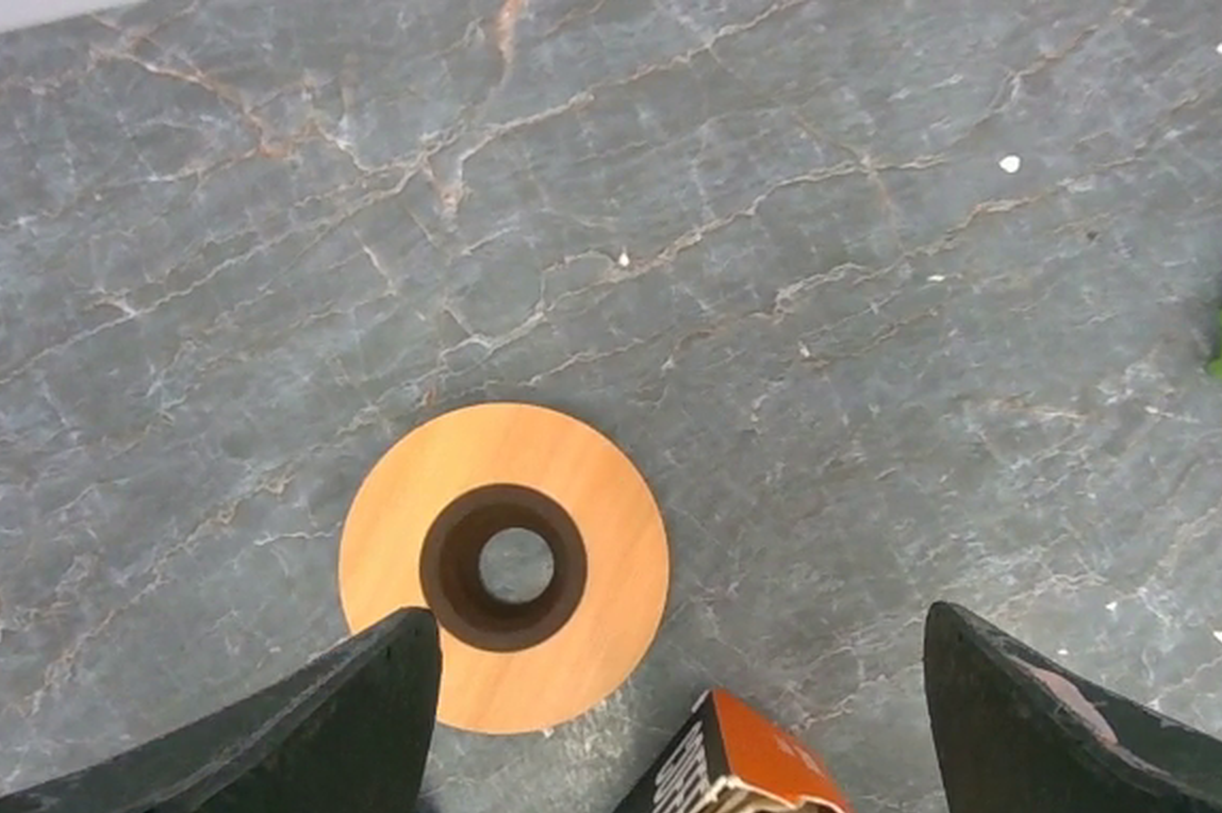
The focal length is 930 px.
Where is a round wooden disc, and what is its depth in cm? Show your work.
Position in the image: (503, 467)
Edges: (394, 449), (624, 679)
Span in pixels = √((624 − 394)² + (679 − 449)²) = 325 px
Physical span ≈ 11.8 cm
Distance from the camera = focal length × physical span ÷ span in pixels = 930 × 11.8 ÷ 325 = 33.8 cm
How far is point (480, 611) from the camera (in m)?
0.341
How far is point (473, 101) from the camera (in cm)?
36.6
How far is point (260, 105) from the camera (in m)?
0.366
